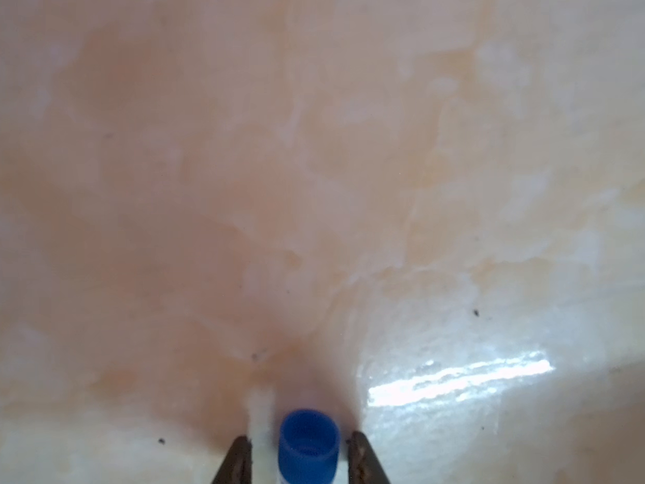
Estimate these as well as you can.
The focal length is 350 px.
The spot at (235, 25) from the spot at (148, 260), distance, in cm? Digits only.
5.2
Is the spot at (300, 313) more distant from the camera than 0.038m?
yes
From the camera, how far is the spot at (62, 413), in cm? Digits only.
8.9
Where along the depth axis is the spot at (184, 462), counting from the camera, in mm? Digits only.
96
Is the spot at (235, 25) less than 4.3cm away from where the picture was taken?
no
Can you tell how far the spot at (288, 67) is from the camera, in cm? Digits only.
7.1
